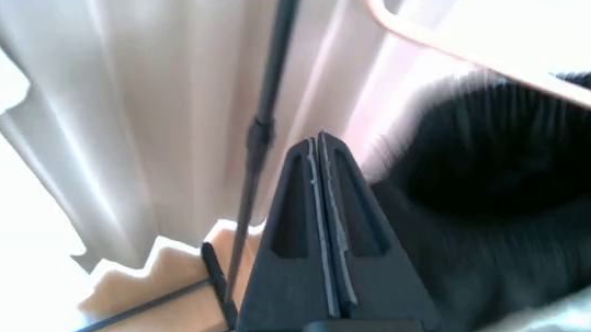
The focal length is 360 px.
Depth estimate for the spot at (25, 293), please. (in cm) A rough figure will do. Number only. 59
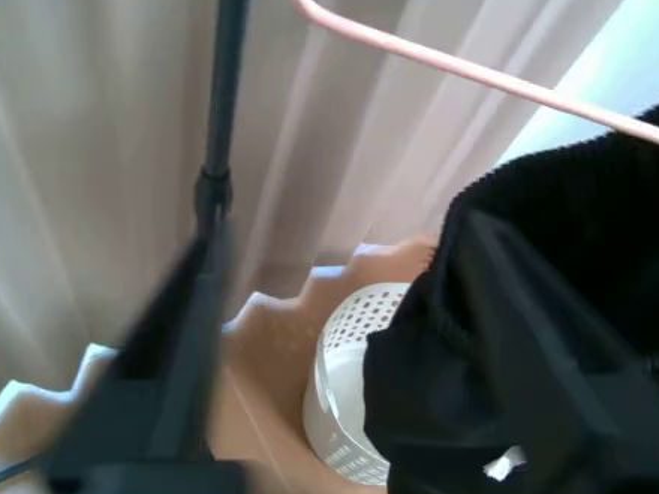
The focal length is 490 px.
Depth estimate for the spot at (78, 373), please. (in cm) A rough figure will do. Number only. 106
